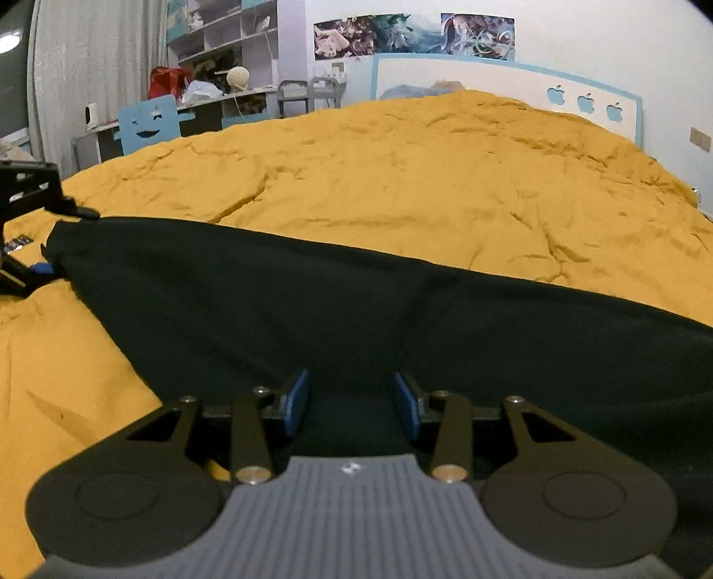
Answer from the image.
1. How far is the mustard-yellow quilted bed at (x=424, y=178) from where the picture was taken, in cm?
Approximately 45 cm.
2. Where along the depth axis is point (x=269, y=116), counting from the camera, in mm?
Approximately 1761 mm.
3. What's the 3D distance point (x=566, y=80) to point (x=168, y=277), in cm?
Approximately 196 cm.
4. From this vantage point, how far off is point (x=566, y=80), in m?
Approximately 1.21 m.
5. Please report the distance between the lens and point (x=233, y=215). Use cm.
Approximately 33 cm.
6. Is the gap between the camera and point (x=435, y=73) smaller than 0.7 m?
No.
